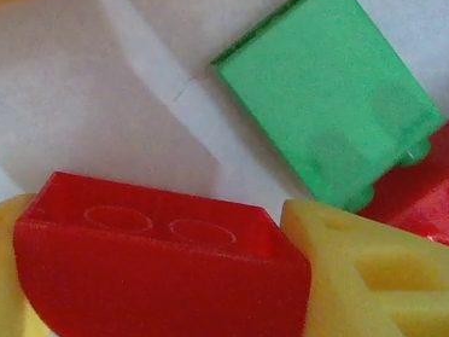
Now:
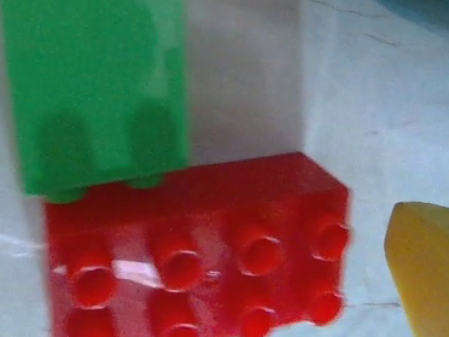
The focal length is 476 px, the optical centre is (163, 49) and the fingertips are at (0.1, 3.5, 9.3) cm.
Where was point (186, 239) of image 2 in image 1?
out of view
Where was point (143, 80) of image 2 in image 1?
[362, 75]
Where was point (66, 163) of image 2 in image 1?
[346, 173]
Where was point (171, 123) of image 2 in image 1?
[409, 95]
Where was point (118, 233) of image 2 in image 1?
[425, 208]
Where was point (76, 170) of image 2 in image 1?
[355, 176]
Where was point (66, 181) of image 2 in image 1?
[353, 188]
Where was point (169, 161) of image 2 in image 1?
[426, 126]
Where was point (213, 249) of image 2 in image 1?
out of view
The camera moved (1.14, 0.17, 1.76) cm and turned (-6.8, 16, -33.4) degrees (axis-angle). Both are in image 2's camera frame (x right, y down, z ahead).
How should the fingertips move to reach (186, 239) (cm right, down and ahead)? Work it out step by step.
Match in image 1: out of view, so can't triangulate
Depth by eye ≈ 8.8 cm
Right of the camera = (x - centre x) × depth / focal length = (186 - 163) × 8.8 / 476 = 0.4 cm
Down from the camera = (y - centre y) × depth / focal length = (239 - 49) × 8.8 / 476 = 3.5 cm
Offset = (right, down, depth) - fingertips = (0.4, 3.5, 8.8) - (0.1, 3.5, 9.3) = (0.3, 0.0, -0.5) cm
Between the fingers? yes
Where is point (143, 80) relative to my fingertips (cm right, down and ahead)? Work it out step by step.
Match in image 1: (362, 75)
Lens distortion: small
Corrected for the turn = (362, 75) rotated by (6.8, -16, 33.4) degrees = (197, 83)
Shift in x = 197 - 143 = 54 px
Pixels from centre = 197 - 163 = 34 px
Depth = (focal length × move right - pixels from centre × move ahead) / shift = (476 × 1.14 - 34 × 1.76) / 54 = (542.64 - 59.84) / 54 = 482.8 / 54 = 8.9 cm
Right of the camera = (x - centre x) × depth / focal length = (143 - 163) × 8.9 / 476 = -0.4 cm
Down from the camera = (y - centre y) × depth / focal length = (80 - 49) × 8.9 / 476 = 0.6 cm
Offset = (right, down, depth) - fingertips = (-0.4, 0.6, 8.9) - (0.1, 3.5, 9.3) = (-0.5, -2.9, -0.4) cm
Between the fingers? no
